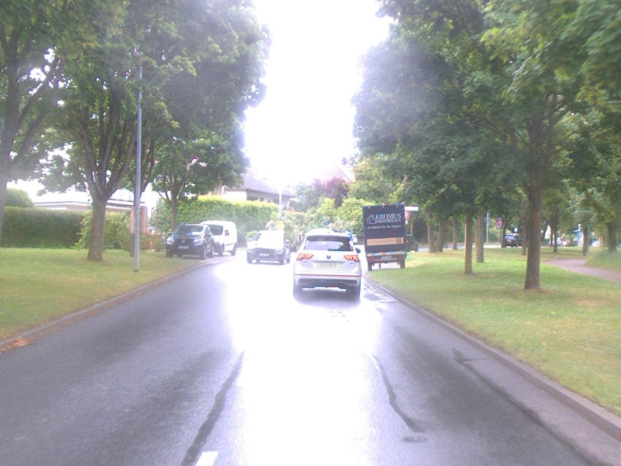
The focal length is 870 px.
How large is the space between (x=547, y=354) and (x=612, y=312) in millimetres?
6574

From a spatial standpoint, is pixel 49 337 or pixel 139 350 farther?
pixel 49 337

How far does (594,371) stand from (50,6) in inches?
332

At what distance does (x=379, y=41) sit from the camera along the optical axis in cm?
2121

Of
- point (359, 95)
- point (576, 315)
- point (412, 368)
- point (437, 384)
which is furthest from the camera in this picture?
point (359, 95)

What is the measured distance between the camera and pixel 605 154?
18502 mm

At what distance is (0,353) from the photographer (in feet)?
39.1

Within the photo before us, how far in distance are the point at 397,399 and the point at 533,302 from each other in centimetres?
1065

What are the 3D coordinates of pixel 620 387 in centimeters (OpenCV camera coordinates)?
(292, 139, 799)

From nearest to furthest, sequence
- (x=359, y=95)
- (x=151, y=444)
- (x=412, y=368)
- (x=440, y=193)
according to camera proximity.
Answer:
(x=151, y=444), (x=412, y=368), (x=359, y=95), (x=440, y=193)

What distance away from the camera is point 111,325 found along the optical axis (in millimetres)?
15377

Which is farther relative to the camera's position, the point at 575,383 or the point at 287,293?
the point at 287,293

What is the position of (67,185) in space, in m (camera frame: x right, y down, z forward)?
(-9.45, -1.76, 35.52)

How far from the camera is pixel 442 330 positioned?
1491cm

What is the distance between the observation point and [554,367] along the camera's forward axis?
954 centimetres

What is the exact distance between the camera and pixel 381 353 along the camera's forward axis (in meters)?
12.2

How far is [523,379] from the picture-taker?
964 centimetres

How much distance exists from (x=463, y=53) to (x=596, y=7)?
585 inches

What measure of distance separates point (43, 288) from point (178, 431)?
1389 centimetres

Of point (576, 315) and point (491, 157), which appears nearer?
point (576, 315)

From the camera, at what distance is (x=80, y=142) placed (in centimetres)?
3241

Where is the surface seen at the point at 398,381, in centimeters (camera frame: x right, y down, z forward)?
(95, 154, 945)

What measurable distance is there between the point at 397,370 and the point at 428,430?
3.46m
